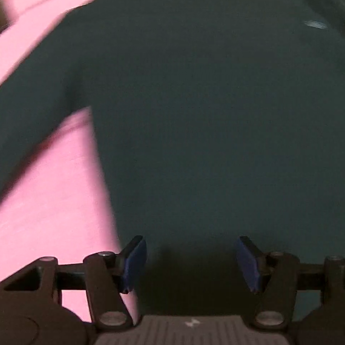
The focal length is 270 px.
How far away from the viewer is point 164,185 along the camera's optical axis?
0.242m

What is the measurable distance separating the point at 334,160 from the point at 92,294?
0.834 ft

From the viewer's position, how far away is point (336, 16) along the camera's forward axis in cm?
30.4

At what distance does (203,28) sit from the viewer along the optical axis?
300 mm

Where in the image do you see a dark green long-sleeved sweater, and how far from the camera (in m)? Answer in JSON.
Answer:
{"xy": [233, 121], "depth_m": 0.259}

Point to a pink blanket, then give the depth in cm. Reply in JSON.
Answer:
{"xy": [47, 178], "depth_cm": 26.0}

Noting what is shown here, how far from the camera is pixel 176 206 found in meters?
0.235

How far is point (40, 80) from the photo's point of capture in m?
0.290

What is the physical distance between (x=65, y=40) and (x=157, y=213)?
0.843ft

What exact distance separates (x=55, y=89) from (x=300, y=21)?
0.328 m

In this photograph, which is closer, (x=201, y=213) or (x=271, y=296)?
(x=271, y=296)

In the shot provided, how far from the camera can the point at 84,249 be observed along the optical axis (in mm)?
227

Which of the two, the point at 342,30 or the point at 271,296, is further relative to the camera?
the point at 342,30

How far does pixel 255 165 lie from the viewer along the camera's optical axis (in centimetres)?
24.3

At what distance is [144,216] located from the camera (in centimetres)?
23.5

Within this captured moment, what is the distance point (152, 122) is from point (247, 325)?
0.228 m

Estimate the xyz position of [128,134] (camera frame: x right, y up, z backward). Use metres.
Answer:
(-0.043, 0.037, -0.264)

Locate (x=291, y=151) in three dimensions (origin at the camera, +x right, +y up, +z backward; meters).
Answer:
(0.114, 0.021, -0.245)
